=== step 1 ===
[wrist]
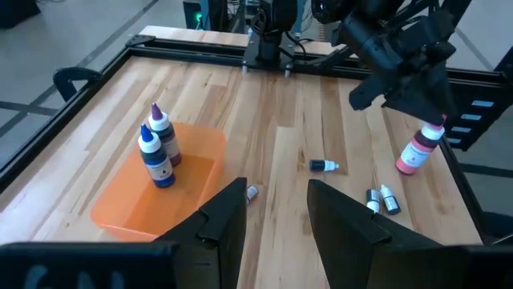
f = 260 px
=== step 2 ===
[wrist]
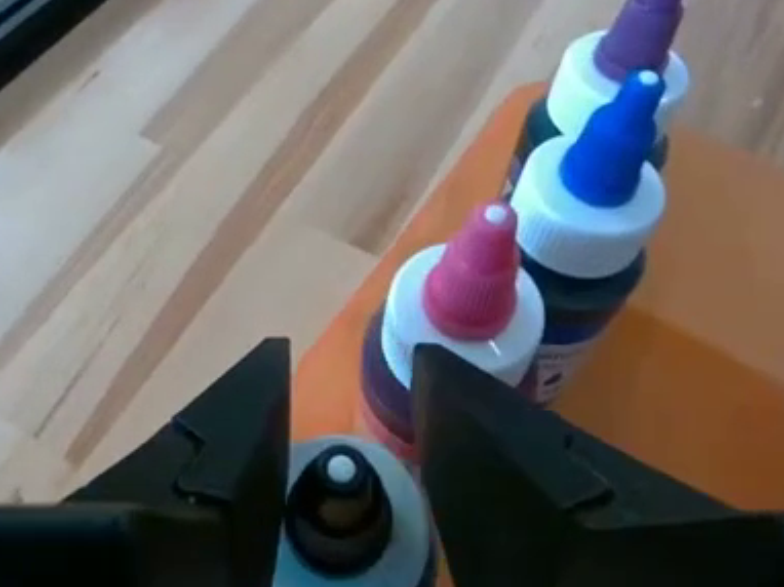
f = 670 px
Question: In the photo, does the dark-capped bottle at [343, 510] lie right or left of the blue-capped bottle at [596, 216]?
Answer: left

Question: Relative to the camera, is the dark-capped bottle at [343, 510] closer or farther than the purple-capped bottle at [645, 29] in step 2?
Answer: closer

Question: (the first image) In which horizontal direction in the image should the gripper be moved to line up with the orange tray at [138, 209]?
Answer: left

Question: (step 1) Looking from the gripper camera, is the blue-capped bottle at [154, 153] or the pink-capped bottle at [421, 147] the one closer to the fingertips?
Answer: the blue-capped bottle

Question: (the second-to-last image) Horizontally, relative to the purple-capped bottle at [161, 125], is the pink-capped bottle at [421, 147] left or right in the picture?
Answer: right

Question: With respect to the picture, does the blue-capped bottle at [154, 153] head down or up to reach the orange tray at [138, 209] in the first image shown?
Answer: down

